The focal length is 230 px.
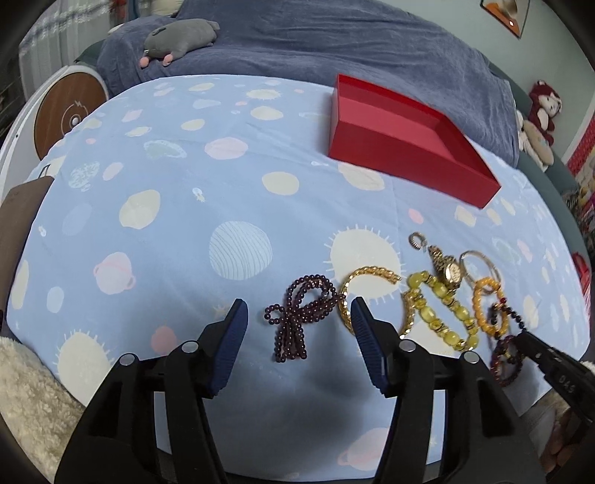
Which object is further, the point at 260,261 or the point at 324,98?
the point at 324,98

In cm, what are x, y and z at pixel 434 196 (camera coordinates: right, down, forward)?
(16.7, -5.6, 23.9)

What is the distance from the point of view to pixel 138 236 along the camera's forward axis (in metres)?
0.150

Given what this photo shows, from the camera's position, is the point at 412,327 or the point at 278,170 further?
the point at 278,170

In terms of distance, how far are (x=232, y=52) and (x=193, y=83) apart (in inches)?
24.33

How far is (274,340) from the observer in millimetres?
127

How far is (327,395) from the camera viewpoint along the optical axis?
11.2 cm

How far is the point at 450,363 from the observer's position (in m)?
0.066

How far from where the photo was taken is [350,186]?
218 millimetres

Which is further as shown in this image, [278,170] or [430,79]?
[430,79]

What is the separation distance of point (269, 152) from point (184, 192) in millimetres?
101

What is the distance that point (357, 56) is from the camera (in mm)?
858

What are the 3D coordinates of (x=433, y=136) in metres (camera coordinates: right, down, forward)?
(0.269, -0.209, 0.361)

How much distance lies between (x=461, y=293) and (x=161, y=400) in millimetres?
246

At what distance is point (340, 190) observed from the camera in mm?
212

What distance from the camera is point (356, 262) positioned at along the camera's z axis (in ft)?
0.553

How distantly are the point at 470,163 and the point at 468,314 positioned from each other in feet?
0.878
